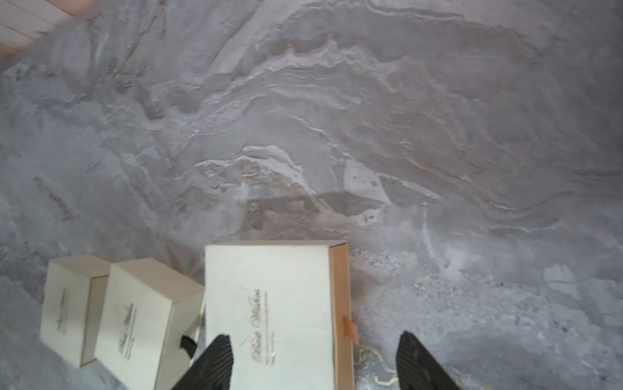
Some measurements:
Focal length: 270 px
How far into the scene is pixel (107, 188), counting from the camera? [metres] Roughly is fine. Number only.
0.32
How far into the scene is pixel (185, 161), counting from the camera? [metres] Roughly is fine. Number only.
0.26
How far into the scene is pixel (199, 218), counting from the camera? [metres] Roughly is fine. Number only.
0.25
